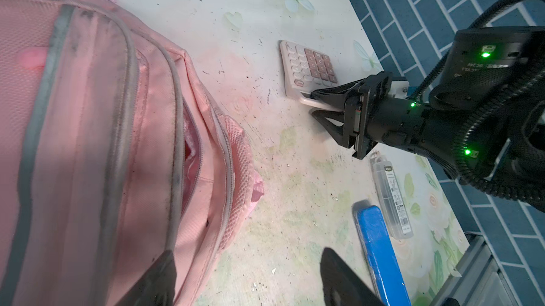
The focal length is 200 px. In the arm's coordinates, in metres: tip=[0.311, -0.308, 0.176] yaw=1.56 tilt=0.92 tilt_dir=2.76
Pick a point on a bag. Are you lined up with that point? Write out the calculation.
Bag: at (112, 181)
Where the gripper would land if lowered straight down: (195, 243)
Error right in the image ≈ -0.064 m
Error up in the image ≈ 0.037 m
Image right, in the arm's axes = (cos(yaw), sin(yaw)) = (cos(1.56), sin(1.56)) = (0.011, 1.000)
Image up, in the arm's axes = (-sin(yaw), cos(yaw)) = (-1.000, 0.011)
Move = error right · image right + error up · image up = -0.064 · (0.011, 1.000) + 0.037 · (-1.000, 0.011) = (-0.038, -0.064) m
New position = tip + move = (0.311, -0.308) + (-0.038, -0.064) = (0.273, -0.372) m
Length of the move = √((-0.038)² + (-0.064)²) = 0.074 m
Lined up (within 0.02 m)? 0.074 ≥ 0.02, so no
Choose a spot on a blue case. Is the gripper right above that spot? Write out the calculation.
Blue case: at (389, 285)
Where the gripper would land if lowered straight down: (195, 243)
Error right in the image ≈ 0.315 m
Error up in the image ≈ -0.070 m
Image right, in the arm's axes = (cos(yaw), sin(yaw)) = (cos(1.56), sin(1.56)) = (0.011, 1.000)
Image up, in the arm's axes = (-sin(yaw), cos(yaw)) = (-1.000, 0.011)
Move = error right · image right + error up · image up = 0.315 · (0.011, 1.000) + (-0.070) · (-1.000, 0.011) = (0.073, 0.314) m
New position = tip + move = (0.311, -0.308) + (0.073, 0.314) = (0.384, 0.006) m
Length of the move = √(0.073² + 0.314²) = 0.322 m
Lined up (within 0.02 m)? 0.322 ≥ 0.02, so no
